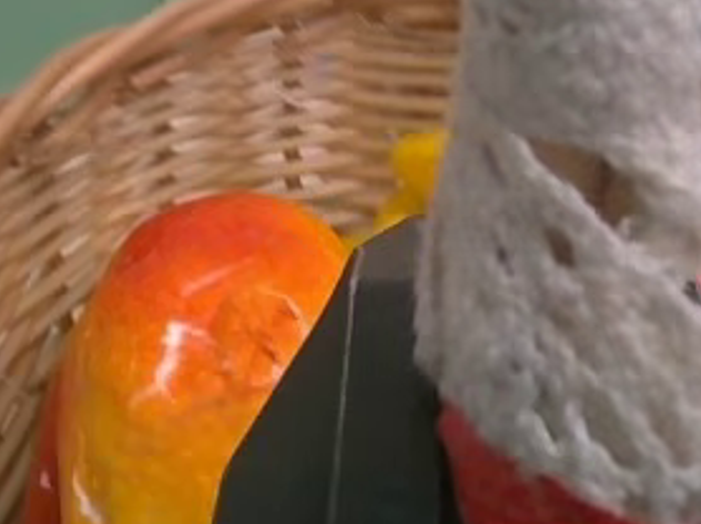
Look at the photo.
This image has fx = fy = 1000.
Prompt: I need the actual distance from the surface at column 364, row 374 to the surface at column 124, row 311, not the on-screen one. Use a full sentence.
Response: A straight line from the surface at column 364, row 374 to the surface at column 124, row 311 would be 10 cm long.

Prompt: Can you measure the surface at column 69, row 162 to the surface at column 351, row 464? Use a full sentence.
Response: The vector from the surface at column 69, row 162 to the surface at column 351, row 464 has a length of 16 cm.

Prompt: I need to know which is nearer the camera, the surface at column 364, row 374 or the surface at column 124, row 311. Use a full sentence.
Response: Looking at the surface at column 364, row 374 and the surface at column 124, row 311, what sits nearer the lens is the surface at column 364, row 374.

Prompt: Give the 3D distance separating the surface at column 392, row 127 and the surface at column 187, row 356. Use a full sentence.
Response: The surface at column 392, row 127 and the surface at column 187, row 356 sit about 11 cm from each other.

